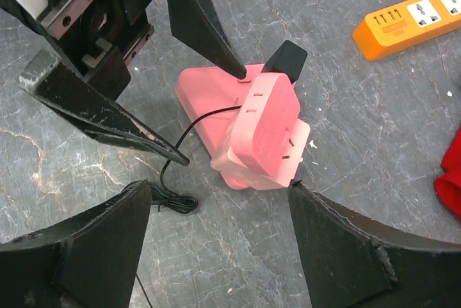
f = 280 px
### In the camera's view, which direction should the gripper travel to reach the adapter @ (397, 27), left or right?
right

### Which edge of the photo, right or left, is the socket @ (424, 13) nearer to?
right

